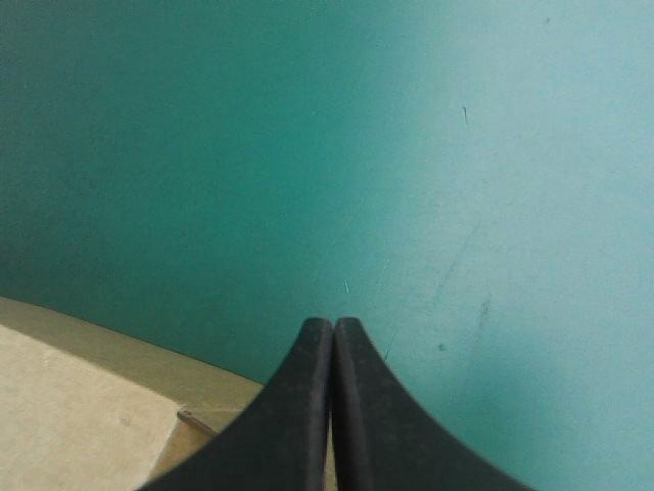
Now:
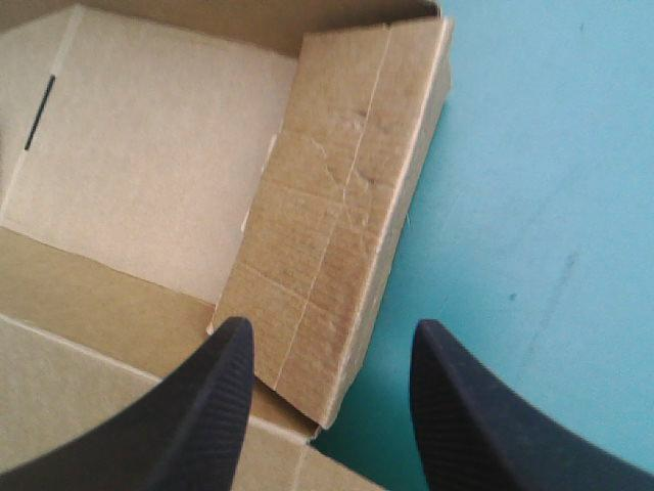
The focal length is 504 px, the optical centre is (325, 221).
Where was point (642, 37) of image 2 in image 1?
[512, 115]
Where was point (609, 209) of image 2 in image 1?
[508, 258]
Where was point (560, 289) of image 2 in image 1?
[479, 334]
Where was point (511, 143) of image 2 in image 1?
[422, 215]
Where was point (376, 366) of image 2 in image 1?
hidden
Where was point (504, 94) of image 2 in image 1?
[411, 177]
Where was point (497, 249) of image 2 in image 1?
[422, 305]
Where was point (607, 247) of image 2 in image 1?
[512, 291]
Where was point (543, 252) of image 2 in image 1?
[460, 302]
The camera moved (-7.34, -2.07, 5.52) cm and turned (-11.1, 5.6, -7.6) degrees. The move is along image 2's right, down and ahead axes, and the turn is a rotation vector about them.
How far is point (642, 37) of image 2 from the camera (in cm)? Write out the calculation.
In image 1: (512, 115)
Lens distortion: small
With the camera's turn undone = (512, 115) rotated by (11.1, -5.6, 7.6) degrees = (486, 37)
Shift in x = 486 − 642 = -156 px
Pixels from centre = 486 − 325 = 161 px
Depth = (focal length × move right − pixels from centre × move ahead) ÷ shift = (504 × (-7.34) − 161 × 5.52) ÷ (-156) = (-3699.36 − 888.72) ÷ (-156) = -4588.08 ÷ (-156) = 29.4 cm
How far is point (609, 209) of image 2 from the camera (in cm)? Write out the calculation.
In image 1: (508, 258)
Lens distortion: small
With the camera's turn undone = (508, 258) rotated by (11.1, -5.6, 7.6) degrees = (454, 181)
Shift in x = 454 − 609 = -155 px
Pixels from centre = 454 − 325 = 129 px
Depth = (focal length × move right − pixels from centre × move ahead) ÷ shift = (504 × (-7.34) − 129 × 5.52) ÷ (-155) = (-3699.36 − 712.08) ÷ (-155) = -4411.44 ÷ (-155) = 28.5 cm
